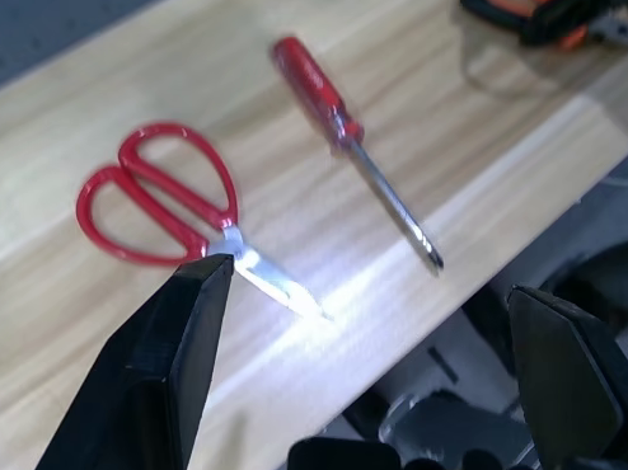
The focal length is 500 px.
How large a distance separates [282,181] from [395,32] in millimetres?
140

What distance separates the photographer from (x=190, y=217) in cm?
31.5

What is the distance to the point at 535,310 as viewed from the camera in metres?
0.110

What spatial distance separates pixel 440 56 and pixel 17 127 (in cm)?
28.7

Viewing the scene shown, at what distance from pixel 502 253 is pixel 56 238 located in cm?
27.1

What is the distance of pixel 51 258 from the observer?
310mm

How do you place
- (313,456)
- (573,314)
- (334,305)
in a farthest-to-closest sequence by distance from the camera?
(334,305)
(573,314)
(313,456)

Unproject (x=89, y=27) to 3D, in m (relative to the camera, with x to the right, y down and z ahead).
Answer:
(-0.138, -0.128, 0.326)

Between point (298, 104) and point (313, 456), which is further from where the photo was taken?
point (298, 104)

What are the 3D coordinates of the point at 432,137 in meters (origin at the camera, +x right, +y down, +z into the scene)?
(0.078, -0.063, 0.329)

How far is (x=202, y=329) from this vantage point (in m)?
0.101

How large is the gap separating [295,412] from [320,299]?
0.065 m

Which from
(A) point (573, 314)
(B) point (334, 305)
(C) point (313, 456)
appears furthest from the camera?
(B) point (334, 305)

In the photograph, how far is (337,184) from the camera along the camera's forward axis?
12.63 inches

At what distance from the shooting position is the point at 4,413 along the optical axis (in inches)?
10.86

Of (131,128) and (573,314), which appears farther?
(131,128)

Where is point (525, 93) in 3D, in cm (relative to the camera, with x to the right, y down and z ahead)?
(14.3, -9.6, 33.7)

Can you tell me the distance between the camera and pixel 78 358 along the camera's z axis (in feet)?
0.936

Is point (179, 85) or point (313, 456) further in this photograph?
point (179, 85)

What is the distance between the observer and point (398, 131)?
0.332 meters

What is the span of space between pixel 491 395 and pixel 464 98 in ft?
2.021

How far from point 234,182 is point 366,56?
0.426ft

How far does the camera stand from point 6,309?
0.979 feet
